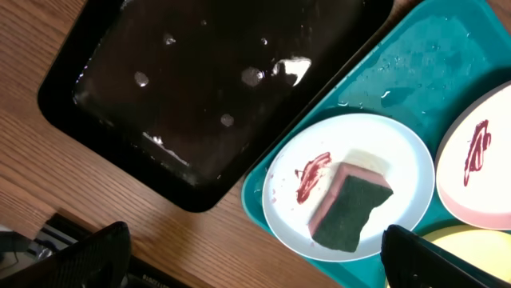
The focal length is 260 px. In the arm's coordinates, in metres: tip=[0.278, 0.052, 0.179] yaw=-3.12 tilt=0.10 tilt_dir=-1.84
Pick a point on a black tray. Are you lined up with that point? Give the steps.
Black tray: pixel (233, 37)
Where the gripper would land: (250, 114)
Offset right in the picture ≈ -0.016 m
Offset up in the picture ≈ 0.074 m
Picture right, in the arm's axes = (cos(yaw), sin(yaw)) = (cos(-3.12), sin(-3.12)) = (-1.000, -0.022)
Picture up, in the arm's axes = (-sin(yaw), cos(yaw)) = (0.022, -1.000)
Move = offset right × picture right + offset up × picture up = -0.016 × (-1.000, -0.022) + 0.074 × (0.022, -1.000) = (0.018, -0.074) m
Target = tip + move = (0.278, 0.052) + (0.018, -0.074) = (0.296, -0.022) m
Distance to move = √(0.018² + (-0.074)²) = 0.076 m
Lined up (within 0.02 m)? 0.076 ≥ 0.02, so no
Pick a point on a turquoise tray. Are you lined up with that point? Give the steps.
Turquoise tray: pixel (439, 62)
Where the gripper would land: (250, 114)
Offset right in the picture ≈ 0.184 m
Offset up in the picture ≈ 0.054 m
Picture right, in the arm's axes = (cos(yaw), sin(yaw)) = (cos(-3.12), sin(-3.12)) = (-1.000, -0.022)
Picture up, in the arm's axes = (-sin(yaw), cos(yaw)) = (0.022, -1.000)
Move = offset right × picture right + offset up × picture up = 0.184 × (-1.000, -0.022) + 0.054 × (0.022, -1.000) = (-0.183, -0.058) m
Target = tip + move = (0.278, 0.052) + (-0.183, -0.058) = (0.095, -0.006) m
Distance to move = √((-0.183)² + (-0.058)²) = 0.192 m
Lined up (within 0.02 m)? 0.192 ≥ 0.02, so no
